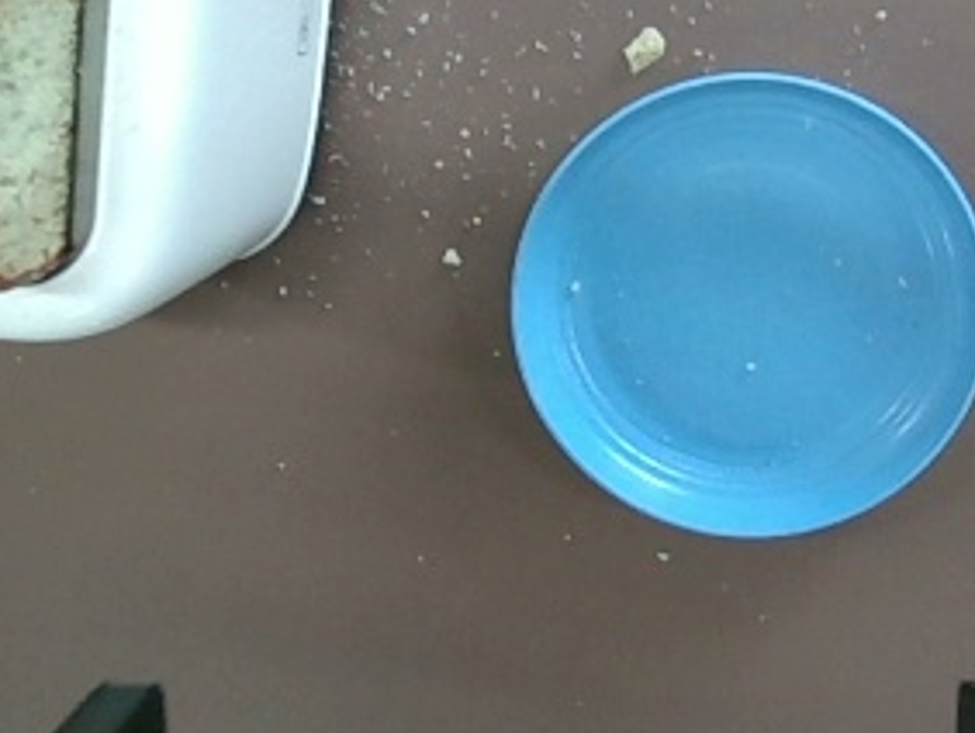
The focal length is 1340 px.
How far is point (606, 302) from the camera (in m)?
0.573
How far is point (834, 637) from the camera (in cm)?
60.6
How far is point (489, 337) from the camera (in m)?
0.585
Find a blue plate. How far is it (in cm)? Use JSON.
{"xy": [751, 309], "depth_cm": 57.0}
